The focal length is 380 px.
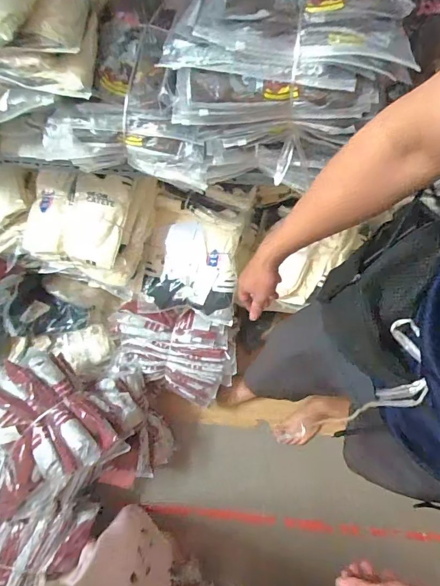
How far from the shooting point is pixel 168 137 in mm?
612

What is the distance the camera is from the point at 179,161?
0.638m

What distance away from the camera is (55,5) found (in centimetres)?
53.3

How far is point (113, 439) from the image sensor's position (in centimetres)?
90.8

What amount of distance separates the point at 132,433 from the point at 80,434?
0.515ft

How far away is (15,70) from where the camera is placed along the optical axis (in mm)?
552

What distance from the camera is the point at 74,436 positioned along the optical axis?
0.881 metres

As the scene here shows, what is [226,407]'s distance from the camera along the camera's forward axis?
1224 millimetres

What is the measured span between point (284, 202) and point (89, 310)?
27.92 inches

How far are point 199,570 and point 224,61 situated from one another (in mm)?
1236

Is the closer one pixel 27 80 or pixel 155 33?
pixel 27 80

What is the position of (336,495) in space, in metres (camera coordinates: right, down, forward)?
(0.363, 0.631, 1.174)

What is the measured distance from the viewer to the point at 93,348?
1206mm

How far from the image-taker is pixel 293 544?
1.133 metres

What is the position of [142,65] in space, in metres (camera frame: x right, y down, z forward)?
(-0.122, -0.359, 0.597)

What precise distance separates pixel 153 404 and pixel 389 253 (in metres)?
0.933

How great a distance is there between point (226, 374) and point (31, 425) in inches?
20.69

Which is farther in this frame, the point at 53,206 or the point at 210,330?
the point at 210,330

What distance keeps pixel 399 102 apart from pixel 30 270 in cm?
113.1

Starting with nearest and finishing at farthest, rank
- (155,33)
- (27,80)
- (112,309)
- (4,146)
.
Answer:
1. (27,80)
2. (155,33)
3. (4,146)
4. (112,309)

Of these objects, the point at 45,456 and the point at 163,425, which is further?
the point at 163,425

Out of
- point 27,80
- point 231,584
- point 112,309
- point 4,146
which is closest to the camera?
point 27,80

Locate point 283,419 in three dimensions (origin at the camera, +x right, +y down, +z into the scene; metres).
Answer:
(0.205, 0.411, 1.224)
